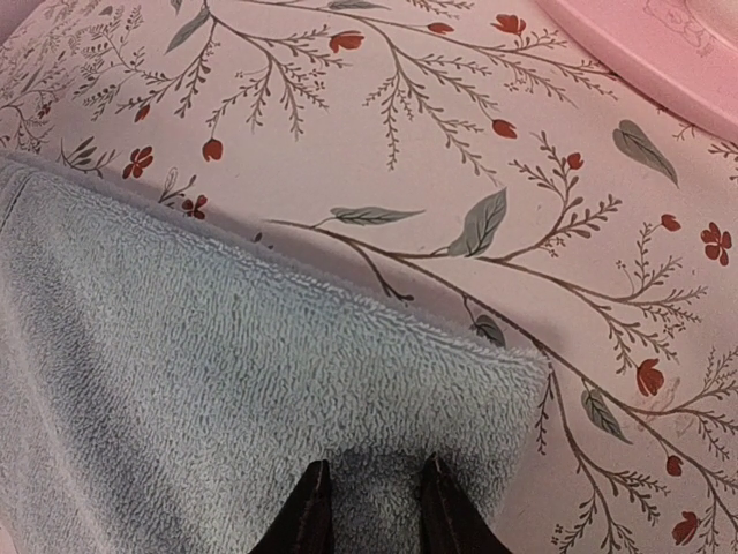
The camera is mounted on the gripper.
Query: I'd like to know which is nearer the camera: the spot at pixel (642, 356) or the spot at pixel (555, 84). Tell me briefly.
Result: The spot at pixel (642, 356) sits closer.
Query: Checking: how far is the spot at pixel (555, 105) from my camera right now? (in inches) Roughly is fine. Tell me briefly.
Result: Approximately 5 inches.
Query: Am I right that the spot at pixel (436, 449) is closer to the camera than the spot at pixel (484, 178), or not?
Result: Yep.
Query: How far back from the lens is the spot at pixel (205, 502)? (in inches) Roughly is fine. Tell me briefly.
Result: I'd say 4 inches.
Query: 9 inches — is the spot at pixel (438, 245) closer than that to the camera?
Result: Yep.
